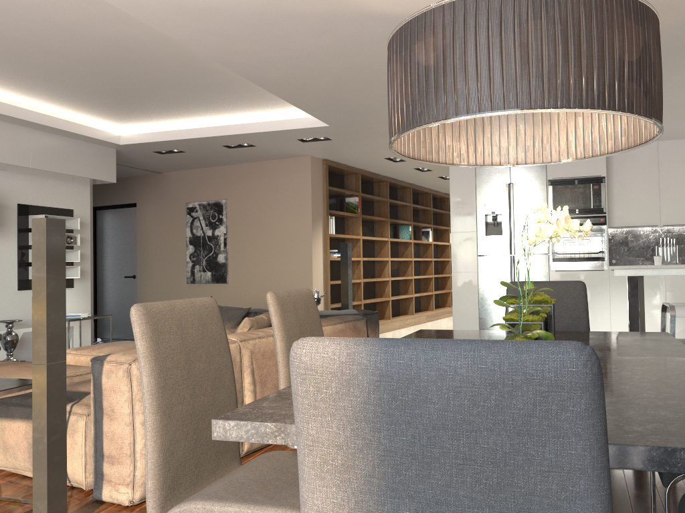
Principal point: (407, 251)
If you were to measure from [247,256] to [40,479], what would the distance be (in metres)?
5.80

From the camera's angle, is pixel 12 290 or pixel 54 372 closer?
pixel 54 372

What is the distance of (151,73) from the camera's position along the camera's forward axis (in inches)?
192

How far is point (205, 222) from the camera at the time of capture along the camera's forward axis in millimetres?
8304

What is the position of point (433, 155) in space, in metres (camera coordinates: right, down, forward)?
(0.09, -0.32, 1.99)

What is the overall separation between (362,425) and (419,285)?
1056cm

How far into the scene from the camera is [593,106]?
1407mm

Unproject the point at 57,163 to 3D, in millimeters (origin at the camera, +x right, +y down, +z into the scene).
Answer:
(-3656, -914, 6148)

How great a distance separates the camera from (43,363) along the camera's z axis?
7.60 ft

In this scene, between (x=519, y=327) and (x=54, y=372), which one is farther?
(x=54, y=372)

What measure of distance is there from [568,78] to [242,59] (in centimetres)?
320

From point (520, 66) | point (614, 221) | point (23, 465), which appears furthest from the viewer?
point (614, 221)

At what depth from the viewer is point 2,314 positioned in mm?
5923

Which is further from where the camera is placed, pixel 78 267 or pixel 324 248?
pixel 324 248

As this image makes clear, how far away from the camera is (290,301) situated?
90.6 inches

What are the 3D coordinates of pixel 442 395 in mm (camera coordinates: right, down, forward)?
(40, 165, 669)

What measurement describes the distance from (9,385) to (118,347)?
244 cm

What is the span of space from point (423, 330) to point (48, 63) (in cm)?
393

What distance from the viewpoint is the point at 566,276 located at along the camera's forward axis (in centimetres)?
711

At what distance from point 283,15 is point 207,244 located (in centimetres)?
550

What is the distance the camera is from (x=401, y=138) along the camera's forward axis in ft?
5.60

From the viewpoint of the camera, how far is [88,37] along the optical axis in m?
4.10

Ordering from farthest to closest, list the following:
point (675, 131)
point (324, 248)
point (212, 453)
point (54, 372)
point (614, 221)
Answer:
point (324, 248) → point (614, 221) → point (675, 131) → point (54, 372) → point (212, 453)
